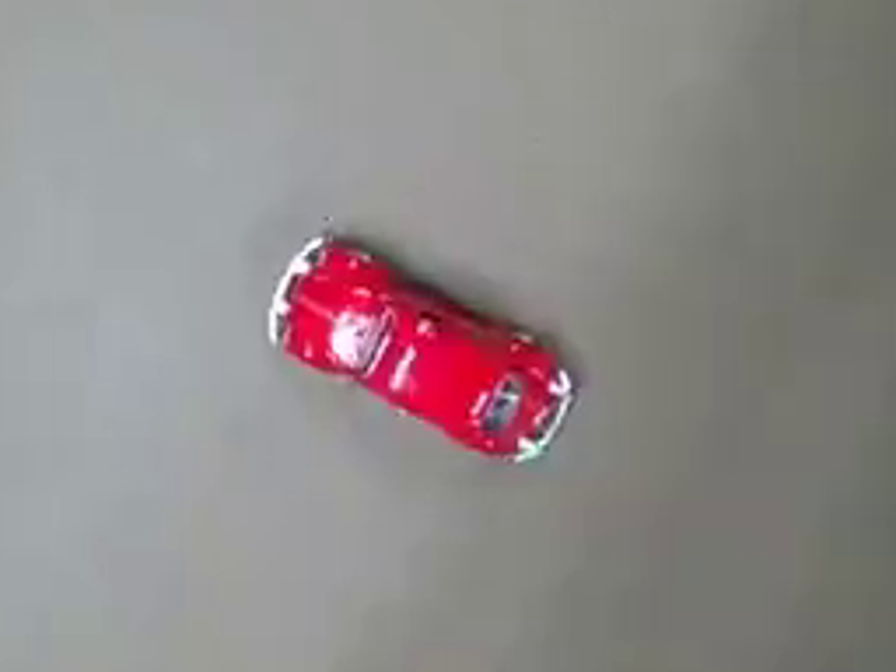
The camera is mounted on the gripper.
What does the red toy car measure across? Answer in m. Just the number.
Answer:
0.043
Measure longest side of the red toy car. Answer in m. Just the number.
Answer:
0.119
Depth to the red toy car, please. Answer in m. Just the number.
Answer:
0.498
